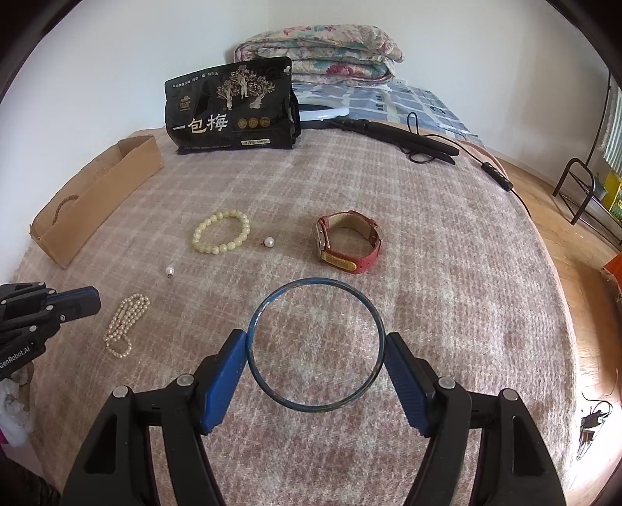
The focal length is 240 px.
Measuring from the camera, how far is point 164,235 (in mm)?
221

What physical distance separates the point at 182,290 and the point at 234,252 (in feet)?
0.188

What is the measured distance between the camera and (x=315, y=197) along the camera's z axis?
0.248 metres

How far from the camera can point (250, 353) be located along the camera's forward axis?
4.39 inches

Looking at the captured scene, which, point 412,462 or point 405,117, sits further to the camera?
point 405,117

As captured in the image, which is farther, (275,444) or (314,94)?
(314,94)

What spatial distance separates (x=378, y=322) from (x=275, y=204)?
172 mm

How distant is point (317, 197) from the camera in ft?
0.813

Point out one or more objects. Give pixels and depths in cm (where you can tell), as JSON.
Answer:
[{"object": "blanket", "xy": [447, 273], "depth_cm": 18.6}, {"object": "watch", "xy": [347, 242], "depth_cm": 20.9}, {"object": "pale yellow bead bracelet", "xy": [221, 232]}, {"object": "plain brown cardboard box", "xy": [97, 199]}, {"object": "dark blue-green bangle", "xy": [316, 345]}, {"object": "black bag", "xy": [233, 109], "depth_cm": 29.6}]

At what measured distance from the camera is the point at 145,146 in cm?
27.2

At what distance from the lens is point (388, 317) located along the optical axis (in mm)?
164

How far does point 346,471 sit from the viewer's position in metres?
0.101

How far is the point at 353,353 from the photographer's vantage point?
0.488 ft

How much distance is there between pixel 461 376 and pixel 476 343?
32mm

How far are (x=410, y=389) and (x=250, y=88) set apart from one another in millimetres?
392

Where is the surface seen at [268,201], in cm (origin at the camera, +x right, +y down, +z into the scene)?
(-4.8, -7.4, 24.6)

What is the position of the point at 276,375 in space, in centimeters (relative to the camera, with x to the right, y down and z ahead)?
(-2.3, 6.7, 14.1)

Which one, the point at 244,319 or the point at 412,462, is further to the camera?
the point at 244,319
